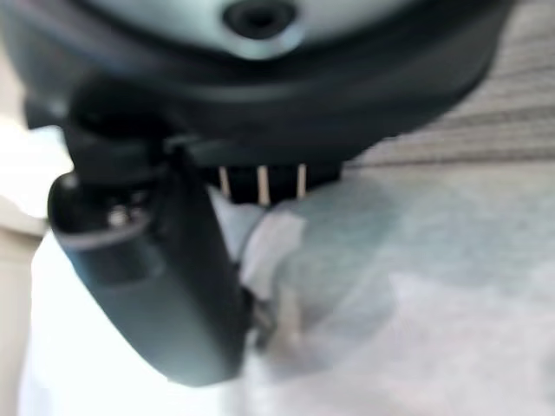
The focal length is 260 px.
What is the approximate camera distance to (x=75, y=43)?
0.040 meters

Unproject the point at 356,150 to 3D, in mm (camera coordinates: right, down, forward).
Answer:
(21, -18, 68)

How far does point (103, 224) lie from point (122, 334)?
3.5 cm

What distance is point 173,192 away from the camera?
0.064 m

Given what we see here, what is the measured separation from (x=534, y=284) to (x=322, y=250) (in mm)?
80

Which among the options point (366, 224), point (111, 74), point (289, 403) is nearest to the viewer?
point (111, 74)

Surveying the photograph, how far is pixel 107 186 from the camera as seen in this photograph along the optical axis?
0.065 metres

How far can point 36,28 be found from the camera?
38 millimetres

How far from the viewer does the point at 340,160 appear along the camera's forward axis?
0.074 m

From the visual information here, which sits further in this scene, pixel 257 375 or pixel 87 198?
pixel 257 375

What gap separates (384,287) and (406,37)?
0.092 metres

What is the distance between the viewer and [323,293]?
11.4 cm

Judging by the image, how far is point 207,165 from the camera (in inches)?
3.35

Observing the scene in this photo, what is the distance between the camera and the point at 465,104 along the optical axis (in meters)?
0.304

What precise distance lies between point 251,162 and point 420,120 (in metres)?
0.047

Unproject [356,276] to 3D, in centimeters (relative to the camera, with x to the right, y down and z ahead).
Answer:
(3.6, 2.6, 11.5)

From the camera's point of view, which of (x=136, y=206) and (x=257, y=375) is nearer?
(x=136, y=206)

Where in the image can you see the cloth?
(416, 294)
